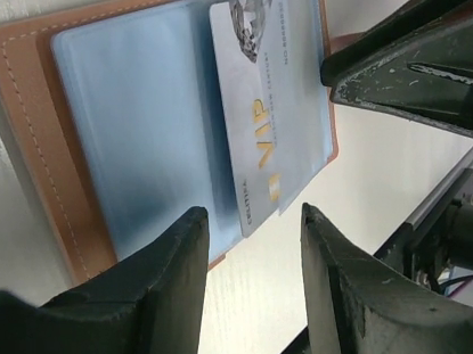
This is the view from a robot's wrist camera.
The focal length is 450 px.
| jaw tips to the pale credit card at pixel (x=246, y=25) forward along the gripper's axis | 6cm. |
| the card holder at pixel (x=124, y=147) left or right of hand | Left. |
